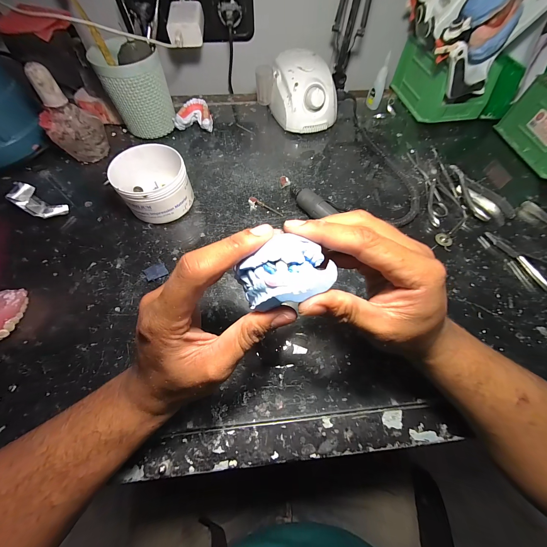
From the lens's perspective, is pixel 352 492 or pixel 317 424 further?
pixel 352 492

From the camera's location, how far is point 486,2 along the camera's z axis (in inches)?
13.00

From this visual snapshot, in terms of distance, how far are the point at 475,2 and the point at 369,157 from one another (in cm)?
23.0

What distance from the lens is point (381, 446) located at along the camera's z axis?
0.224 metres

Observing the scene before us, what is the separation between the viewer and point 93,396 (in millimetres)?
187

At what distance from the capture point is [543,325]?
0.913 ft

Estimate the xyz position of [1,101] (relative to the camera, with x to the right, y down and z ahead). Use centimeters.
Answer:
(-39.6, -25.0, 34.2)

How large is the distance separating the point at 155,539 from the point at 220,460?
11.27 inches

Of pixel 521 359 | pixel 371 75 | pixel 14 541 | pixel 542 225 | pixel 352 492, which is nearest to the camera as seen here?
pixel 14 541

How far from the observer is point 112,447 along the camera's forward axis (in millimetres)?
166

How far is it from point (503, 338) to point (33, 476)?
1.452ft

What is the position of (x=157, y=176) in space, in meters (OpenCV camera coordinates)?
(-0.182, -0.152, 0.367)

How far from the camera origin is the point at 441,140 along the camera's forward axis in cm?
44.1

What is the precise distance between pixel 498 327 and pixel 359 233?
26.8cm

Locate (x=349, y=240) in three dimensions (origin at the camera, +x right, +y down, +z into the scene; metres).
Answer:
(0.045, -0.020, 0.141)

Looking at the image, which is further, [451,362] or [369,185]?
[369,185]

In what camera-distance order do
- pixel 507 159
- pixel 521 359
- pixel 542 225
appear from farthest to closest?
1. pixel 507 159
2. pixel 542 225
3. pixel 521 359

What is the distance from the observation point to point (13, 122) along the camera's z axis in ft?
1.190

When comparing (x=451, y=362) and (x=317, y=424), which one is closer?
(x=451, y=362)

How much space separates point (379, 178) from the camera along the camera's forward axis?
39.0 cm

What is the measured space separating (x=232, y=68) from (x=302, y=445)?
2.092 feet

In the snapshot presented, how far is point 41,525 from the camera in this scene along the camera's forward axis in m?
0.155

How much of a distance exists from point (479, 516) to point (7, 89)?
4.534ft
